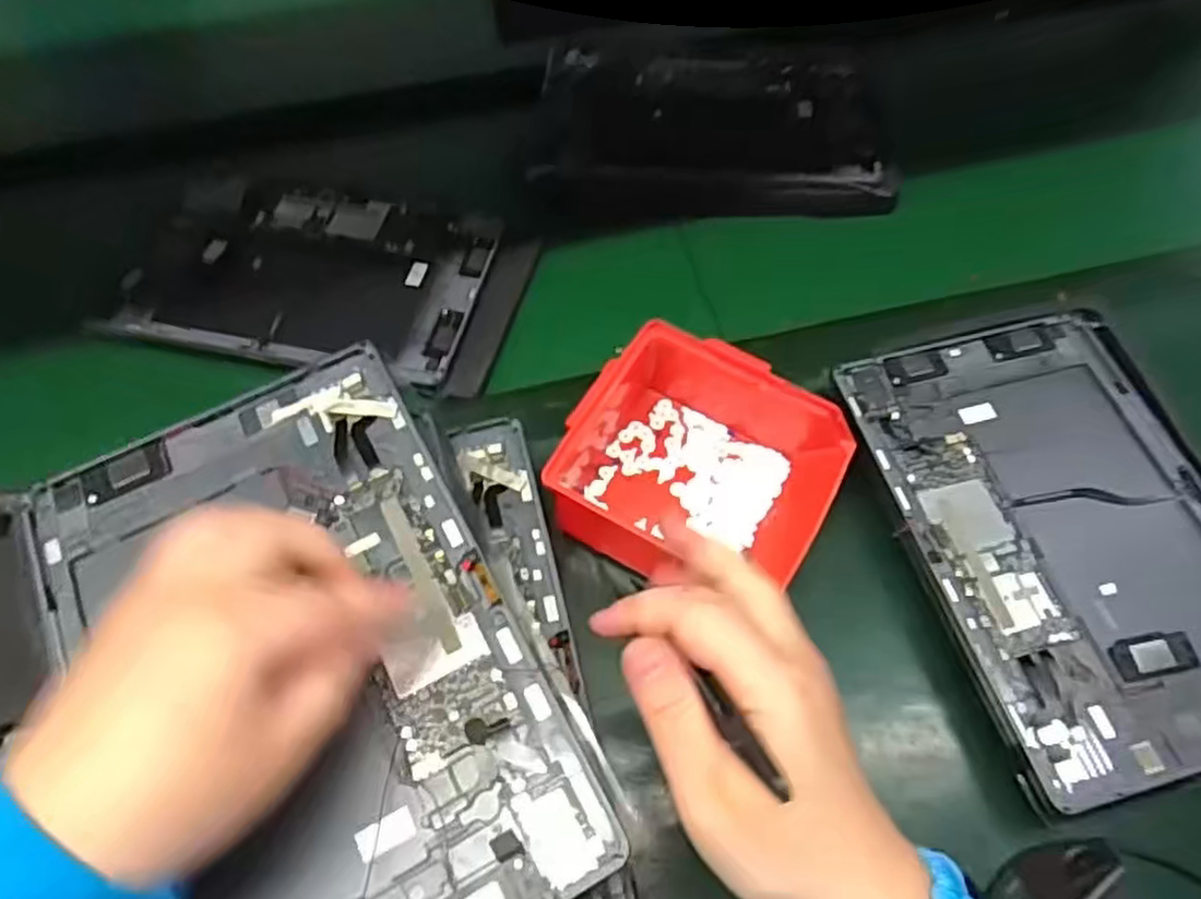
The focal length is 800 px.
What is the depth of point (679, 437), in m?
0.410
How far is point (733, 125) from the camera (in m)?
0.603
